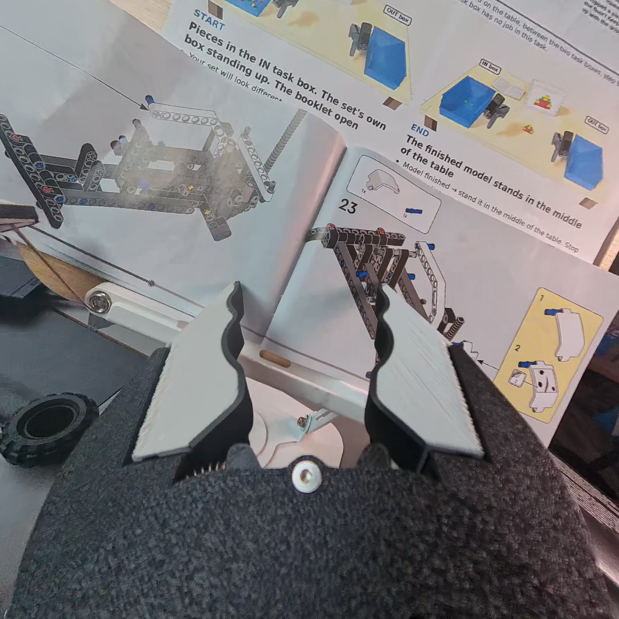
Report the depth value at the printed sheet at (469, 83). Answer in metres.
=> Roughly 0.149 meters.
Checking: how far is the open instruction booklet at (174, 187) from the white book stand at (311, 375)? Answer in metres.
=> I'd say 0.129 meters.
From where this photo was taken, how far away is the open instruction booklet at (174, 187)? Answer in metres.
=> 0.142 meters.
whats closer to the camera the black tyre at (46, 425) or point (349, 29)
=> That's point (349, 29).
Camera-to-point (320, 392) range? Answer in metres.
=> It's about 0.144 meters away.
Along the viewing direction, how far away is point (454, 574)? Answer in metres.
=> About 0.040 meters from the camera.
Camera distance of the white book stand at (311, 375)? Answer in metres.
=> Somewhere near 0.148 meters.
